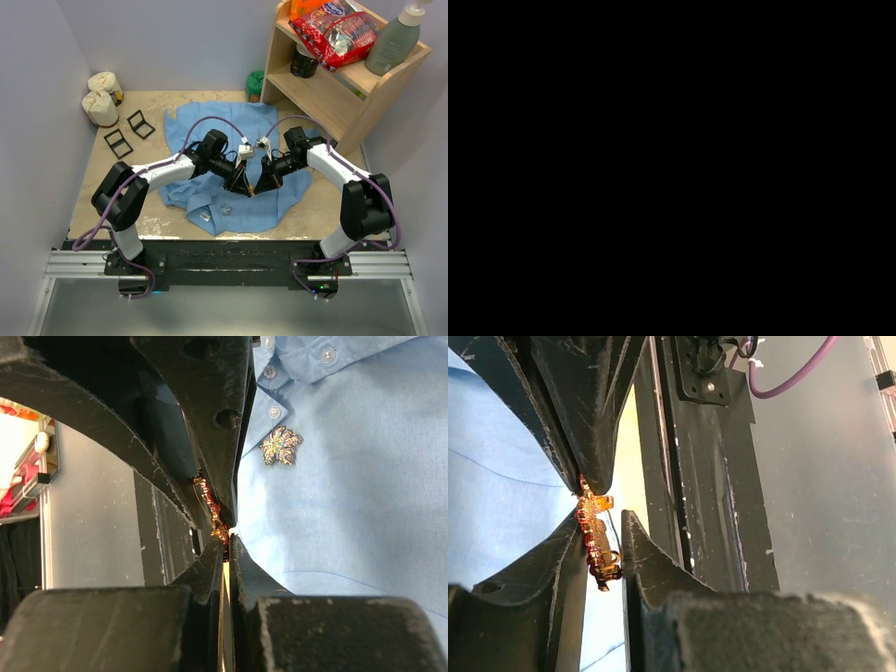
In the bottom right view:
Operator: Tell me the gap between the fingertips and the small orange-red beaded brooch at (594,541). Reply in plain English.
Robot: The small orange-red beaded brooch at (594,541) lies roughly 2.6 centimeters from the fingertips.
